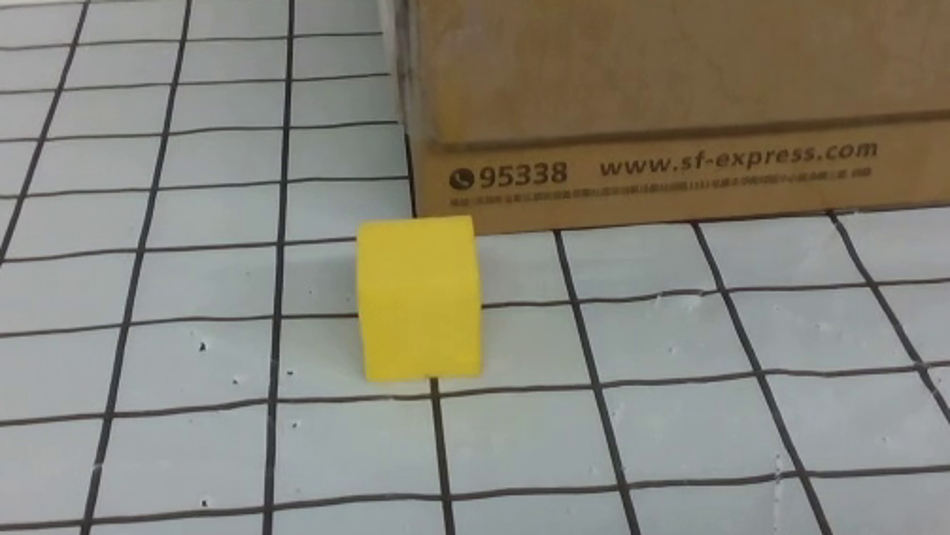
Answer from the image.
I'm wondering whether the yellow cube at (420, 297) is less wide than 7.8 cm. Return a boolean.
True
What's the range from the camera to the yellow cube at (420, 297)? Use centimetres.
The z-distance from the camera to the yellow cube at (420, 297) is 33.0 cm.
